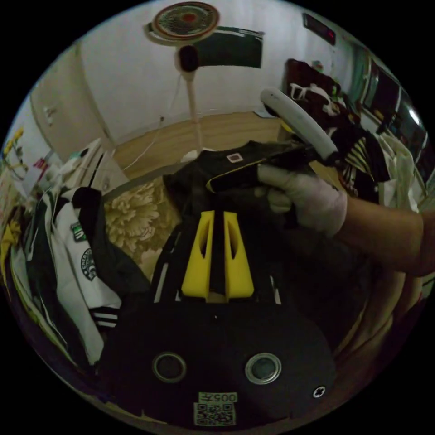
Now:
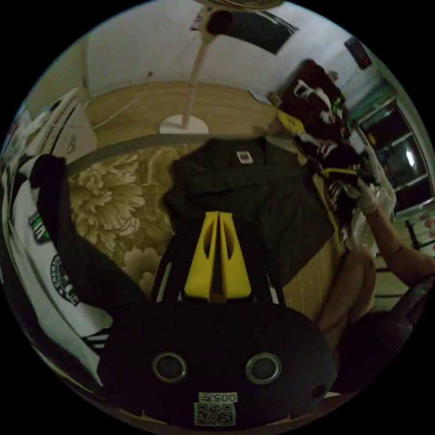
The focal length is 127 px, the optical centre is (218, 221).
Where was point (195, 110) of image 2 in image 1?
[207, 142]
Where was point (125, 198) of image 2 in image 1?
[145, 213]
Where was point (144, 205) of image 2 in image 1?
[158, 217]
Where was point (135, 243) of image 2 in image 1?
[150, 245]
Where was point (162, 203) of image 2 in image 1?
[172, 214]
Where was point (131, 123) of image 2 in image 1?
[156, 164]
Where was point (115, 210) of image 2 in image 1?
[138, 222]
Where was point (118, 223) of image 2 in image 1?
[139, 231]
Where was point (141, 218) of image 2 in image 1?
[156, 226]
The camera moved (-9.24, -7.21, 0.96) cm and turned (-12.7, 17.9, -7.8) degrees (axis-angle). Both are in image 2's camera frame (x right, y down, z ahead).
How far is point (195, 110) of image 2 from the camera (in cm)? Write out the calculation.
Match in image 1: (207, 142)
Lens distortion: too large to triangulate
Depth ≈ 93.9 cm
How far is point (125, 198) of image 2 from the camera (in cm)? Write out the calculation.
Match in image 1: (145, 213)
Lens distortion: too large to triangulate
Depth ≈ 22.6 cm
